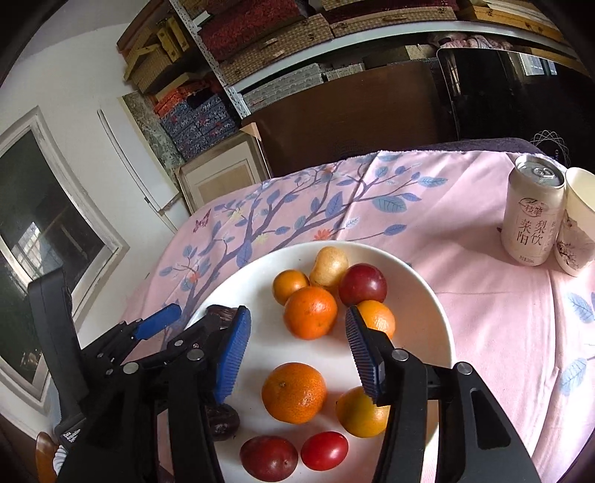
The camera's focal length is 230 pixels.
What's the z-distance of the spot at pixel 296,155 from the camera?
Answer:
100.0cm
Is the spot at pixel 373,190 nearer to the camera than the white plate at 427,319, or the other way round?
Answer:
the white plate at 427,319
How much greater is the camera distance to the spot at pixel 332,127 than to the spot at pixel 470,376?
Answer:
80.8cm
